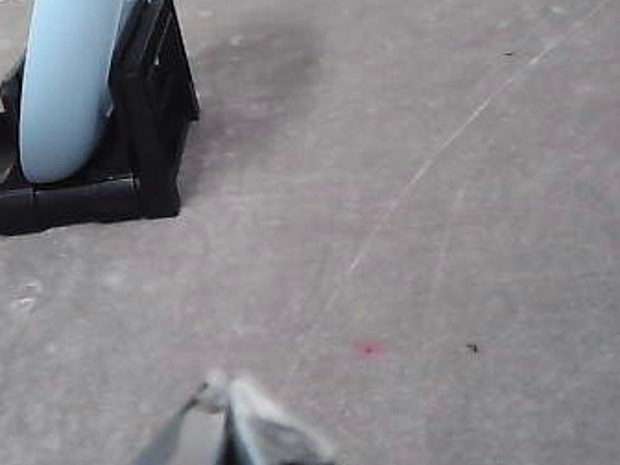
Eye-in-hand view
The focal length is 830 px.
[request] How much farther away does point (355, 130) sit than point (532, 203) (inches)?
[reply] 3.1 inches
[request] is point (524, 382) closer than 20 inches to the camera
Yes or no?
[reply] Yes
[request] Point (198, 34) and point (355, 130): distance (inches)?
[reply] 8.2 inches
[request] Compute the norm of the vector from point (41, 344) to point (524, 382). Use inches.
[reply] 7.4 inches
[request] Is point (198, 34) less than 10 inches out from the lens? Yes or no?
[reply] No
[request] How far from the camera would you say point (550, 436) is (inches)?
[reply] 10.4 inches
[request] Between point (41, 344) and point (493, 111), which is further from where the shot was taken?
[reply] Point (493, 111)
